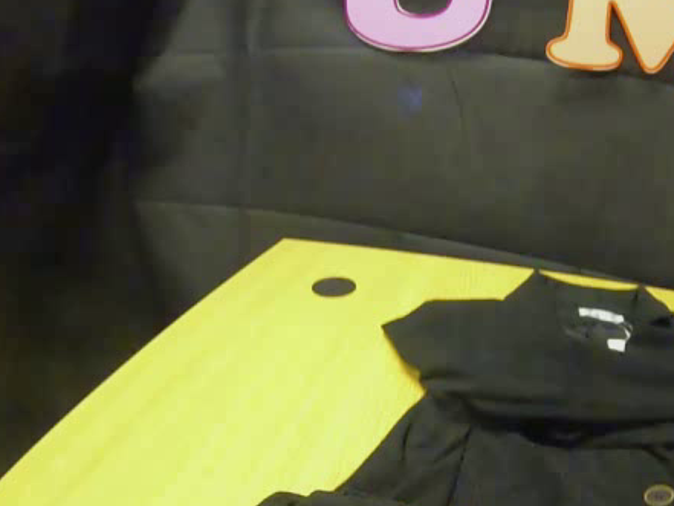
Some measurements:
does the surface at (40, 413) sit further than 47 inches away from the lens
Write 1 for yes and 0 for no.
0

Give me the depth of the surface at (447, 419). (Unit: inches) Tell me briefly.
It's 12.2 inches away.

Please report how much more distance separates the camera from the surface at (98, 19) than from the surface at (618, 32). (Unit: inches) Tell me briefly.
Depth difference is 4.5 inches.

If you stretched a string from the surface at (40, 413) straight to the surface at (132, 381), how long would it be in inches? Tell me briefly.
19.2 inches

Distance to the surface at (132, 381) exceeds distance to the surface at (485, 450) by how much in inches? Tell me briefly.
Looks like 4.0 inches.

